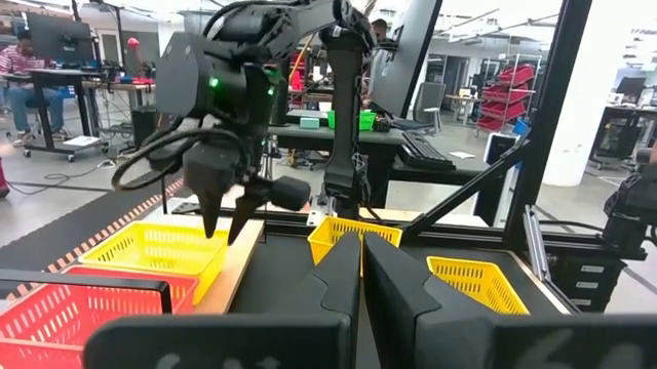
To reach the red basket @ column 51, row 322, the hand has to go left.
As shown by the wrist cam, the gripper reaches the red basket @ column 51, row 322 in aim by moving down.
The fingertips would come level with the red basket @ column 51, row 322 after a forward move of seven inches.
